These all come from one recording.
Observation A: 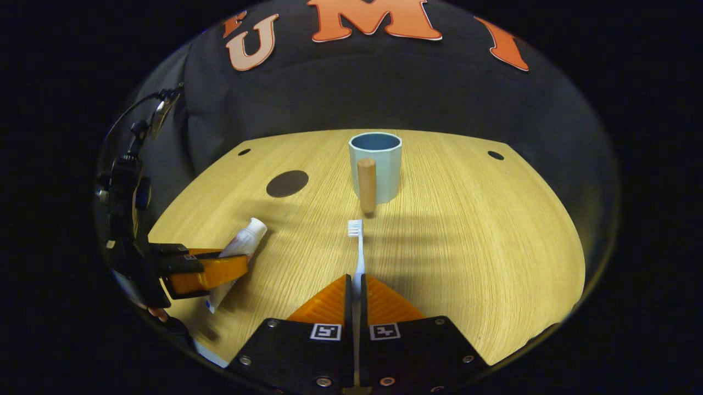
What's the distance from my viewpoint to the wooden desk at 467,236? Approximately 201 mm.
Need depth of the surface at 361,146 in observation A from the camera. Approximately 258 mm.
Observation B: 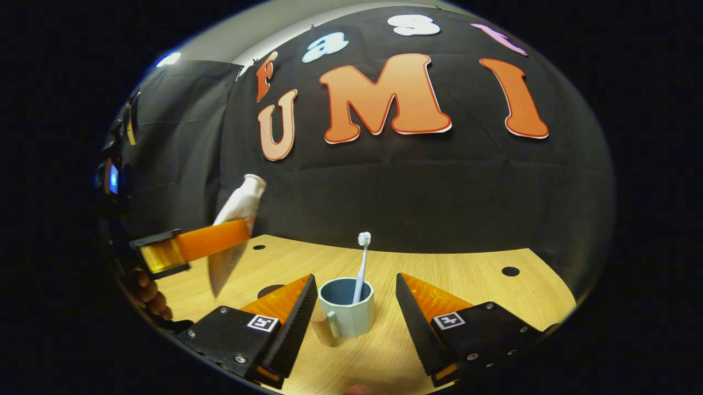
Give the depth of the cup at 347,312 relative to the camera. Approximately 170 mm.
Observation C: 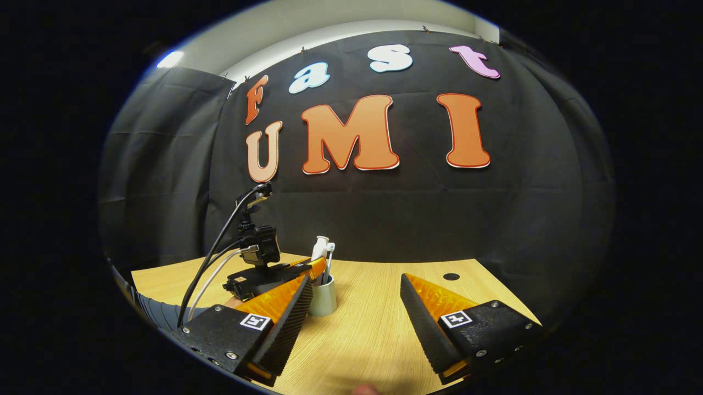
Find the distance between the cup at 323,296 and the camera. Approximately 298 mm.
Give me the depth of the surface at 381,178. Approximately 553 mm.
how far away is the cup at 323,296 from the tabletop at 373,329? Approximately 127 mm.
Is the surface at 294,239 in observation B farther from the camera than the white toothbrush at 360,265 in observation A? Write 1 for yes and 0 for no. 1
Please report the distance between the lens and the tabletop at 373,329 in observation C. Approximately 247 mm.
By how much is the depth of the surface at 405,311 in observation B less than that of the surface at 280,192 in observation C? 608 mm.
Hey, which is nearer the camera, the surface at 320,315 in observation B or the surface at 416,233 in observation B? The surface at 320,315 in observation B.
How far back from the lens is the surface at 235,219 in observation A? Approximately 269 mm.
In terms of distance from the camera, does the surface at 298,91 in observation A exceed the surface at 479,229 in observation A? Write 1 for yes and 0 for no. 1
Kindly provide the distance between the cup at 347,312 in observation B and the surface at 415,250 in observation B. Approximately 350 mm.
